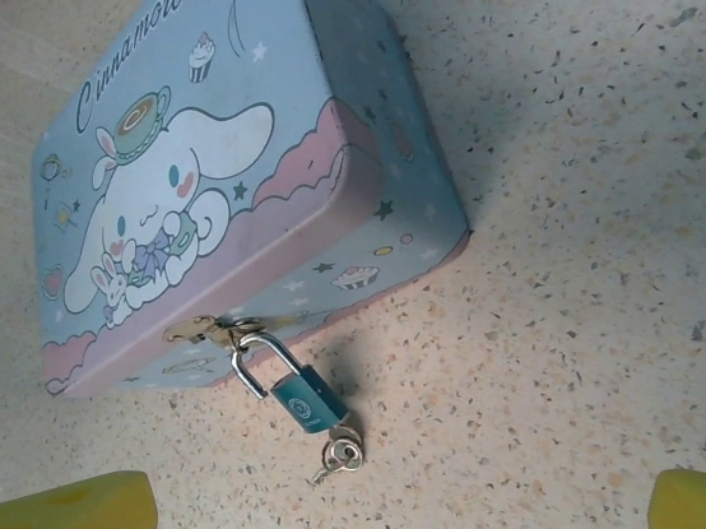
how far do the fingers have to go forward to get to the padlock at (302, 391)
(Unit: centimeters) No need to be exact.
9 cm.
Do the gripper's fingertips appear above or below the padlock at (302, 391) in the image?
Below.
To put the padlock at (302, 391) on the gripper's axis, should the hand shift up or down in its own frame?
Down.
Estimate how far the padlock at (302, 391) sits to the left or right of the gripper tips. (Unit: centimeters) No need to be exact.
Left: 4 cm.
